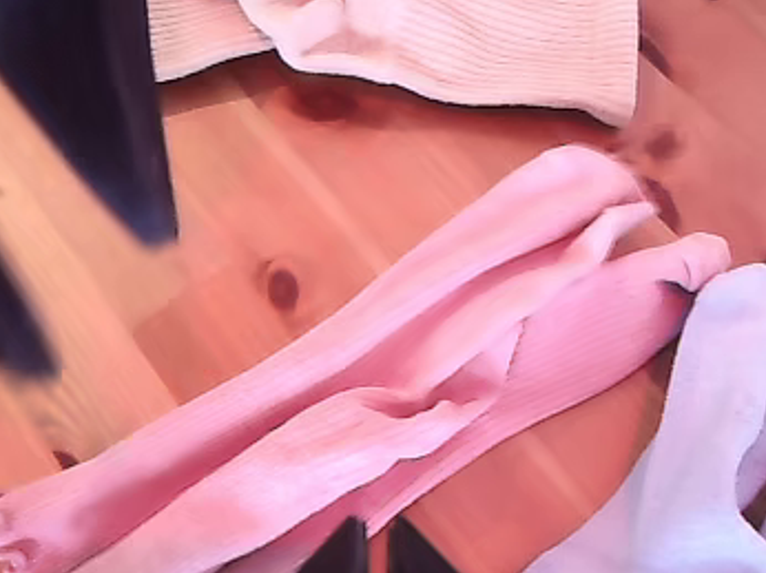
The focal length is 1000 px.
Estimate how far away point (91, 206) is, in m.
0.383
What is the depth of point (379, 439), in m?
0.307
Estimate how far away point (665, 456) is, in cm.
30.6
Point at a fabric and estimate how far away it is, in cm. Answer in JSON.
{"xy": [140, 554], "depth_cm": 30.0}
